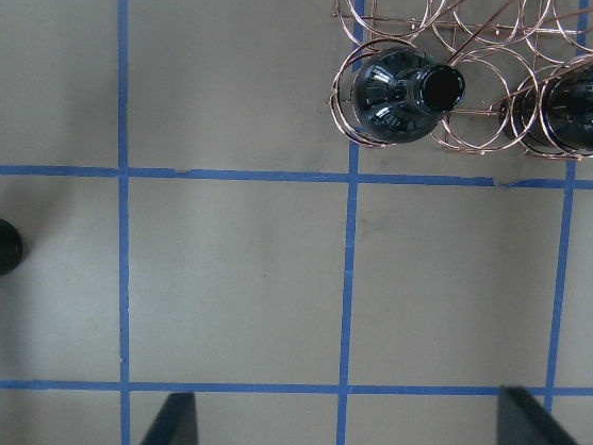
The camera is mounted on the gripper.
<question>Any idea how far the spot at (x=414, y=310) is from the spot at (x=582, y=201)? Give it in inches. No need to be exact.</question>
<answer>~9 in.</answer>
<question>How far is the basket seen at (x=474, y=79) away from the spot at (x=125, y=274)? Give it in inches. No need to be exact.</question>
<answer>~17 in.</answer>
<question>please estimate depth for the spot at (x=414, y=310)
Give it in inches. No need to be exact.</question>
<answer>~21 in.</answer>
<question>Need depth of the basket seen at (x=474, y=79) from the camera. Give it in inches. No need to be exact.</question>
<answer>~20 in.</answer>
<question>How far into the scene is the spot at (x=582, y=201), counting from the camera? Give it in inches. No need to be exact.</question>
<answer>~21 in.</answer>
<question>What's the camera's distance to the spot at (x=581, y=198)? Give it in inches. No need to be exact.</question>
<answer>~21 in.</answer>
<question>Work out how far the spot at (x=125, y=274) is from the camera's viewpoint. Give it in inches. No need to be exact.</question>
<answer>~21 in.</answer>
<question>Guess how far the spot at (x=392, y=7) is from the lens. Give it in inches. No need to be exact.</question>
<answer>~20 in.</answer>
